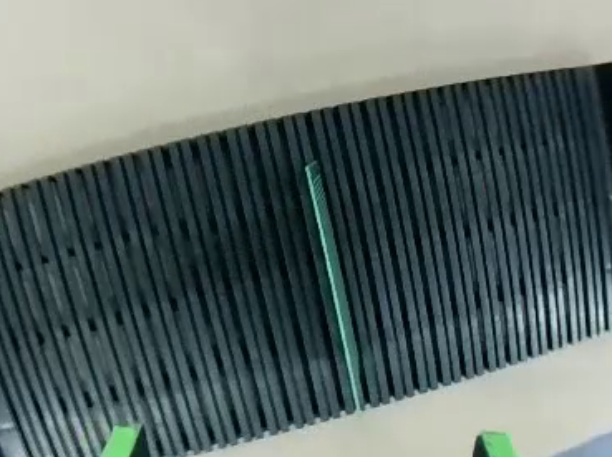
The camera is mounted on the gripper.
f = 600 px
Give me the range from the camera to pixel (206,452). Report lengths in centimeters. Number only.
35.0
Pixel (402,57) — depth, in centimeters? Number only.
34.9
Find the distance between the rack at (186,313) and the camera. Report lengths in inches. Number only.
12.5
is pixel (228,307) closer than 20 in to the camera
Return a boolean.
true
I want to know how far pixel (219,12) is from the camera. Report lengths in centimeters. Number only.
32.8
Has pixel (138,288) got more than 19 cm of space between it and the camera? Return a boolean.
true
